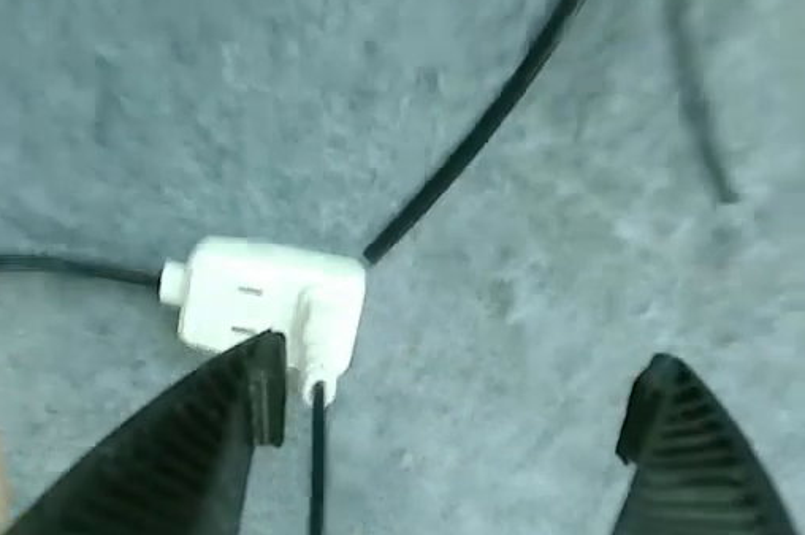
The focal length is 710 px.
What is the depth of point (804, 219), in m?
0.201
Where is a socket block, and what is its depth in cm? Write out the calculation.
Location: (268, 299)
Opposite edges: (160, 296), (356, 335)
Apparent span = √((356 - 160)² + (335 - 296)²) = 200 px
Physical span ≈ 5.8 cm
Depth = focal length · physical span / apparent span = 710 · 5.8 / 200 = 20.6 cm
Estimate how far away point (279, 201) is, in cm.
20.4
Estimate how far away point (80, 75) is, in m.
0.193
